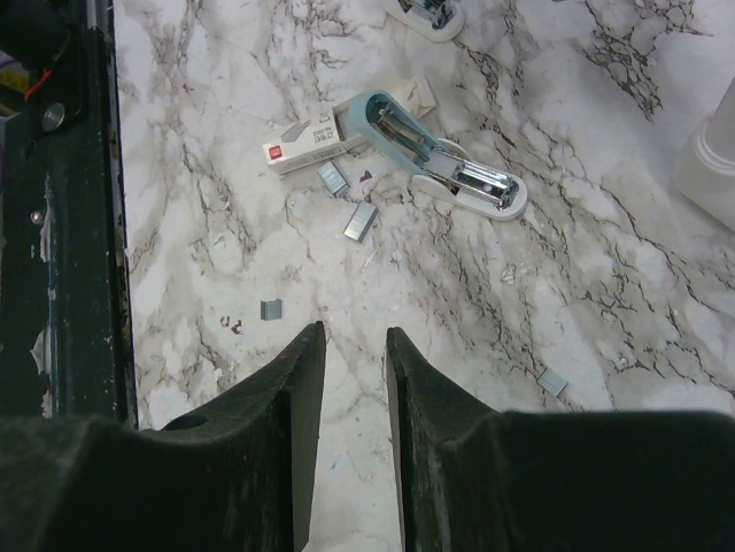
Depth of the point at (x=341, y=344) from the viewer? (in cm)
Close to 28.2cm.
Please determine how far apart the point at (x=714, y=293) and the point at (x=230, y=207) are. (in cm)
I'd say 30.7cm.
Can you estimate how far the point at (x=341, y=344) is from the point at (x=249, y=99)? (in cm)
Around 21.4cm, point to point.
